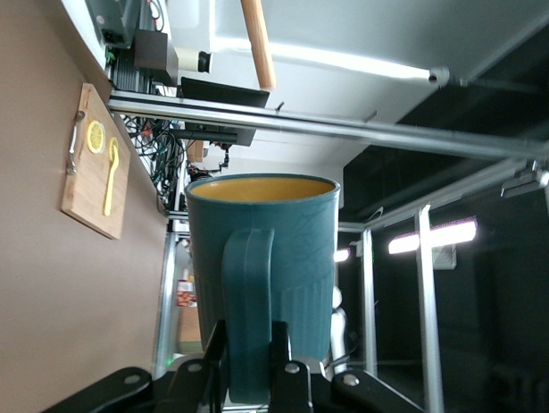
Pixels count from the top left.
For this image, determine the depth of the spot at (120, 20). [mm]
About 663 mm.

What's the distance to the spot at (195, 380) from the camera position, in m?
Around 0.108 m.

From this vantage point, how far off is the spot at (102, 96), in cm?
Around 69.3 cm.

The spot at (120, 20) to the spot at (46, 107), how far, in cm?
I get 27.4 cm.

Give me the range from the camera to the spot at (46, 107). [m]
It's about 0.497 m away.

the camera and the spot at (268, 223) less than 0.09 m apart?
no

